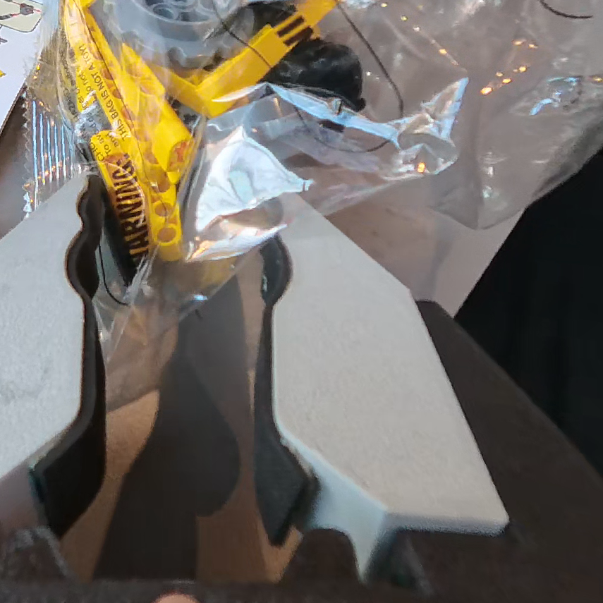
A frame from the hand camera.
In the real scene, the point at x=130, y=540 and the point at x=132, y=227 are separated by 74 mm, point to point.
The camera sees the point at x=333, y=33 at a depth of 122 mm.
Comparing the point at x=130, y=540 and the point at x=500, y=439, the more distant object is the point at x=130, y=540.
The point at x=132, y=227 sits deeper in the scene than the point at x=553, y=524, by 49 mm.
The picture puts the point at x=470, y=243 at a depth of 209 mm.
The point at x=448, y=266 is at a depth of 202 mm.
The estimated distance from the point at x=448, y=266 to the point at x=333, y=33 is 100 mm.
